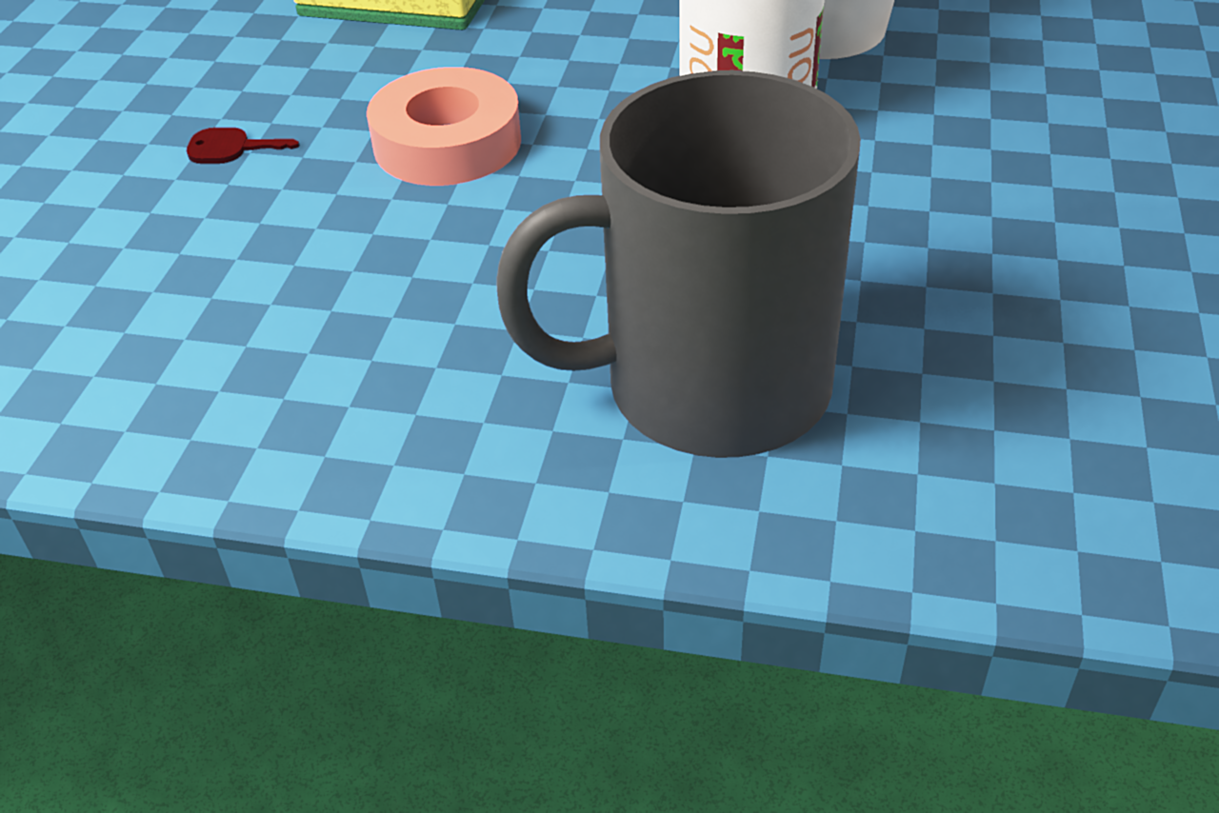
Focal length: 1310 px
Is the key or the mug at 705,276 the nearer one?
mug
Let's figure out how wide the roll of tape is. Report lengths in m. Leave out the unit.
0.063
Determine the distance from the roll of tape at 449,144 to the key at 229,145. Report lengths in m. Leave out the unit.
0.108
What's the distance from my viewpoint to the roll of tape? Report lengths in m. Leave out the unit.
0.549
